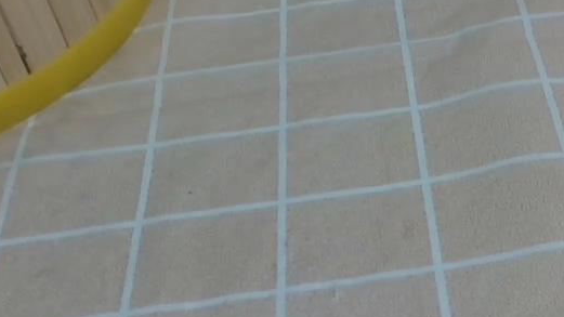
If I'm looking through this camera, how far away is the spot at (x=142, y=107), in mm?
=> 386 millimeters
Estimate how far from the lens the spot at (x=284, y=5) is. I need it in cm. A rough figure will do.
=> 42 centimeters
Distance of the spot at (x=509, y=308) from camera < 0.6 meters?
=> yes
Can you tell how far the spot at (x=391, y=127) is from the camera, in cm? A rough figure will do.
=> 35 centimeters
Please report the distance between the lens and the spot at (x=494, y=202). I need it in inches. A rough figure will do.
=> 12 inches
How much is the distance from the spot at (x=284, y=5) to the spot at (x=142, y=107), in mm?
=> 80 millimeters
